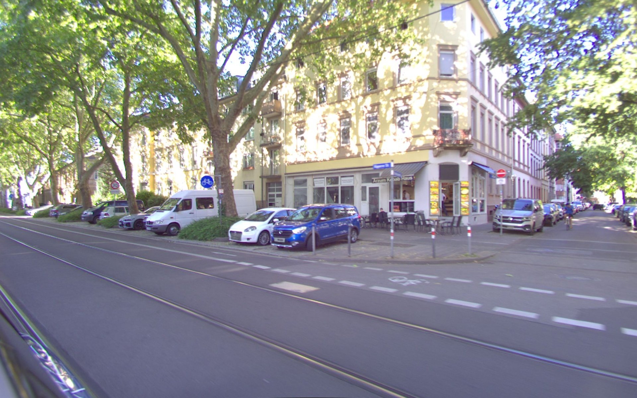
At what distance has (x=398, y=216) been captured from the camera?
2247 centimetres

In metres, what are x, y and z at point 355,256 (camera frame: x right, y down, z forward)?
(1.40, 1.87, 10.95)

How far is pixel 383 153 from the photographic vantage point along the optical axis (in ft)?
76.1

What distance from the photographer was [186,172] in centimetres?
4097

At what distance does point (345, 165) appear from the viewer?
25.3 m

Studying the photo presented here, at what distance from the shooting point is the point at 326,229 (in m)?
12.5

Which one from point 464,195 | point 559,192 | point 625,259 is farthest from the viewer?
point 559,192

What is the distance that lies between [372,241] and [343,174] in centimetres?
1053

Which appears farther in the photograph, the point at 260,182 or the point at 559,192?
the point at 559,192

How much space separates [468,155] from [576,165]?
25867 millimetres

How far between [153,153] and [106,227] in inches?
1010

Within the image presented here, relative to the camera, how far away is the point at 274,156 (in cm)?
3108

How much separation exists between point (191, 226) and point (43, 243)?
6.12m

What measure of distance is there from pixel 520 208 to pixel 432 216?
17.2ft

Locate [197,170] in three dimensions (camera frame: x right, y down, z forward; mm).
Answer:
(-13834, -3141, 39495)

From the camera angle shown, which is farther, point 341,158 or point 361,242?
point 341,158

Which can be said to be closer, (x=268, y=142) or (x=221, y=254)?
(x=221, y=254)

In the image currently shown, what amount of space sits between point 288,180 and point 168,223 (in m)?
13.6

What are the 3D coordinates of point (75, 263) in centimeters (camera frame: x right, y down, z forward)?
(-657, 176, 913)

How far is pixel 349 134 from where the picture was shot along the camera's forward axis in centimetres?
2516

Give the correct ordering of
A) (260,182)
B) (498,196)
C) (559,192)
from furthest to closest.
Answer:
(559,192), (260,182), (498,196)

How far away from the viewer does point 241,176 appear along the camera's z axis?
33962mm

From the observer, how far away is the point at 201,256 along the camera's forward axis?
36.0 feet
